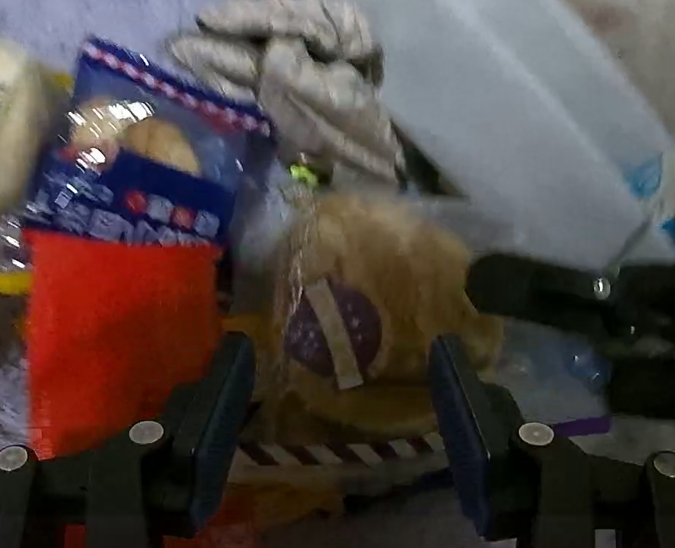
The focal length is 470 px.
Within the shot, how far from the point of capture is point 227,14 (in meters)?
0.171

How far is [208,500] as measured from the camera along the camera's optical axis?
0.247ft

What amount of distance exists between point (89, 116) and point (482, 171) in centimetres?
15.3

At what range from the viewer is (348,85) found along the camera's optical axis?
157 millimetres

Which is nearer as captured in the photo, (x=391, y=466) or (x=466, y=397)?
(x=466, y=397)

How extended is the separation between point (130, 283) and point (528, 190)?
6.06 inches

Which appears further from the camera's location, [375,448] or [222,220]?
[222,220]

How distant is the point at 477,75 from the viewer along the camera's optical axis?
0.157 metres

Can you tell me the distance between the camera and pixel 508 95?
0.516ft

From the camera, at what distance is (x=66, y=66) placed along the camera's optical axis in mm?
157

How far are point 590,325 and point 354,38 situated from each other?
132 millimetres

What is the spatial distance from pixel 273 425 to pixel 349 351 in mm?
31

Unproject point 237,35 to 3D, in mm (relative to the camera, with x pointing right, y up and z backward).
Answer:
(-42, 97, -170)

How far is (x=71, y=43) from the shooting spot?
0.529 feet

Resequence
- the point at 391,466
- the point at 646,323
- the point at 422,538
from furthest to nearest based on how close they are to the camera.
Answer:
the point at 422,538 → the point at 391,466 → the point at 646,323

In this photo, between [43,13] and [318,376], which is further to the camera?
[43,13]

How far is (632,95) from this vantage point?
0.812ft

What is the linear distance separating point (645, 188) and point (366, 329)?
0.742 feet

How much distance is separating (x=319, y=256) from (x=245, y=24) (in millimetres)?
104

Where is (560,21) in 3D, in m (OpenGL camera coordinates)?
(0.149, 0.164, -0.249)

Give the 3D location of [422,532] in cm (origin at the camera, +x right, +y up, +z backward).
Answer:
(3.3, -10.4, -16.3)

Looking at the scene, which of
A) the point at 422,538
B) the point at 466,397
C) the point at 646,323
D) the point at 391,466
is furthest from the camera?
the point at 422,538

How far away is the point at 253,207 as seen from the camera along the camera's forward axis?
18.6 centimetres
